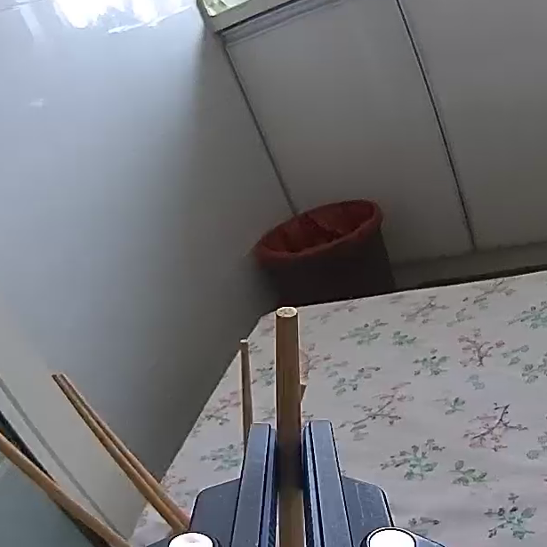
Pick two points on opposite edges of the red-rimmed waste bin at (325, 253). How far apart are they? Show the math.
Real size ≈ 24.3 cm
Edges: (260, 264), (384, 243)
Size in the image = √((384 - 260)² + (264 - 243)²) = 126 px
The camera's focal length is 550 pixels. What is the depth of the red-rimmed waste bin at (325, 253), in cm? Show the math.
Distance from the camera = focal length · real size / size in the image = 550 · 24.3 / 126 = 106.1 cm
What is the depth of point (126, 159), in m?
0.836
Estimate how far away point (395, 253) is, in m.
1.278
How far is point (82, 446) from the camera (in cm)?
53.7
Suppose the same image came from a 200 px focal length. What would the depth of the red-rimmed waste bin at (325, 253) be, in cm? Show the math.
Distance from the camera = focal length · real size / size in the image = 200 · 24.3 / 126 = 38.6 cm
